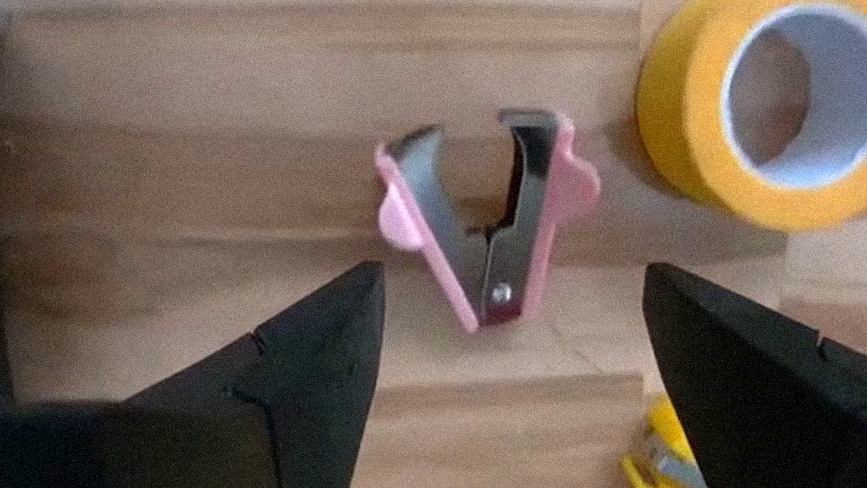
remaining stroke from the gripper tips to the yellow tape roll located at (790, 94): 61 mm
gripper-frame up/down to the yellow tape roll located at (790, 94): 28 mm up
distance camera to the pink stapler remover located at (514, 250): 138 mm
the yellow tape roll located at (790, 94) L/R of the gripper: Right
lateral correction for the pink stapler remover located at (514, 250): 3 mm to the right
